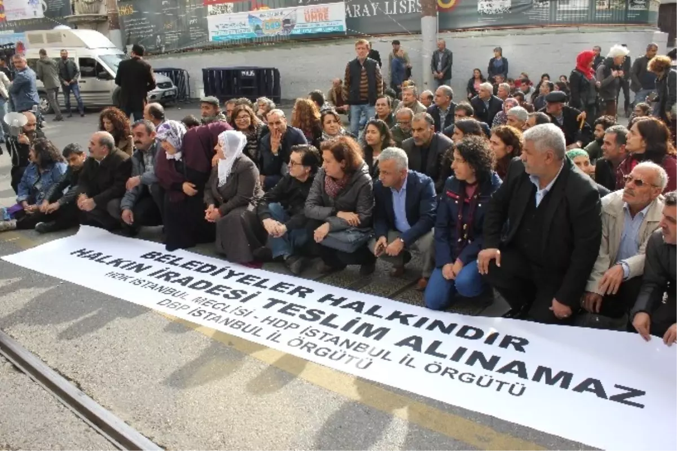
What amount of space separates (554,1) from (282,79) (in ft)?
28.2

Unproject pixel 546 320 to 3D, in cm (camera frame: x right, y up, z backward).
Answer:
(150, -68, -434)

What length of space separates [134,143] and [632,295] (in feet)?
18.5

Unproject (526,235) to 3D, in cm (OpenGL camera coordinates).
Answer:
(136, -8, -437)

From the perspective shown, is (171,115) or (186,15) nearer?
(171,115)

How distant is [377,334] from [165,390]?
1.53 m

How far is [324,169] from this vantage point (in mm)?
5688

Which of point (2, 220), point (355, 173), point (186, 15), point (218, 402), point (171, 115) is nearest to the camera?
point (218, 402)

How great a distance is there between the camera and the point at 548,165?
160 inches

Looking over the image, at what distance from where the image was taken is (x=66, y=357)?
434 cm

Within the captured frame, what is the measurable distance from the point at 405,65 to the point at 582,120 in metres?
8.12

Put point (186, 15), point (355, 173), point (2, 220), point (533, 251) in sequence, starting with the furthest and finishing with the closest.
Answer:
point (186, 15) > point (2, 220) > point (355, 173) > point (533, 251)

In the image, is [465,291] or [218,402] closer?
[218,402]

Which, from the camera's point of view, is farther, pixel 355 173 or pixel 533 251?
pixel 355 173

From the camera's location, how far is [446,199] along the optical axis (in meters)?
4.94

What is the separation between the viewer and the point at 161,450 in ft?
10.7

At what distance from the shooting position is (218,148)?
6051 mm

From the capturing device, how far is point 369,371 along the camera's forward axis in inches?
156

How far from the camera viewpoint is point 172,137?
20.9 ft

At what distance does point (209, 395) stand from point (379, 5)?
15433 millimetres

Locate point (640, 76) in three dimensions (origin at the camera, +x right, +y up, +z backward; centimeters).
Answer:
(569, 280, -1135)

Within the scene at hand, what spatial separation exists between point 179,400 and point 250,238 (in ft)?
8.14

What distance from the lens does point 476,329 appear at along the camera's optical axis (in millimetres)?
4418
